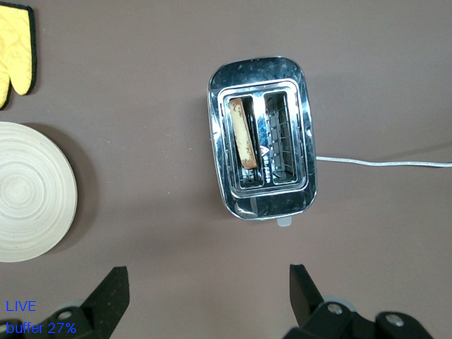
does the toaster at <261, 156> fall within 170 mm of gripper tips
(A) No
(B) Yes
A
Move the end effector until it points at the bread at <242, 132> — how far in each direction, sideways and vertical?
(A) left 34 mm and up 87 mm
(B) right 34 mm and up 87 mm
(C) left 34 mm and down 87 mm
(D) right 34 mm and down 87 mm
B
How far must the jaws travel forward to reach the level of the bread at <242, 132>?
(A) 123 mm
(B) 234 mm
B
